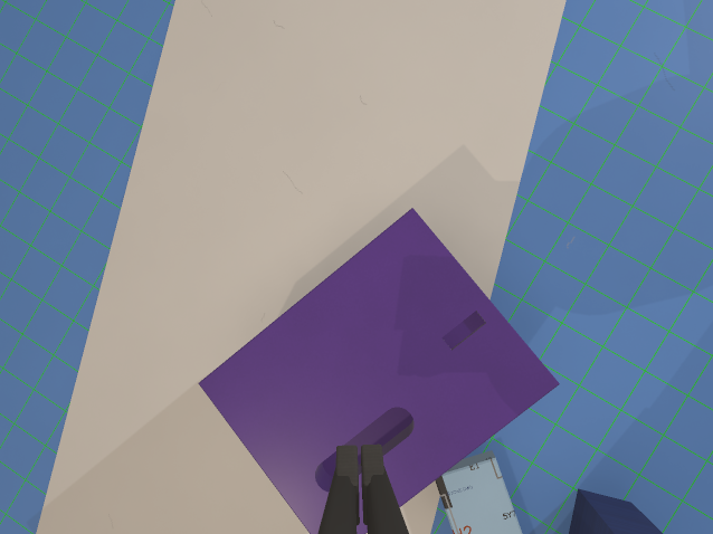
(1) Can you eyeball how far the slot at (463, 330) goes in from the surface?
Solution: around 0.003 m
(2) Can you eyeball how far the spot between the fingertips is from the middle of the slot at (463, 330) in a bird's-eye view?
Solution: around 0.048 m
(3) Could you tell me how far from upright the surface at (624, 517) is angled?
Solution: around 0 degrees
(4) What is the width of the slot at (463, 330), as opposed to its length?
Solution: around 0.006 m
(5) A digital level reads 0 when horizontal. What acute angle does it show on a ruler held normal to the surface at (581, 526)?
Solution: around 0 degrees
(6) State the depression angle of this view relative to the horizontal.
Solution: around 83 degrees
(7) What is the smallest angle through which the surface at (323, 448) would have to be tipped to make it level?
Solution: around 0 degrees
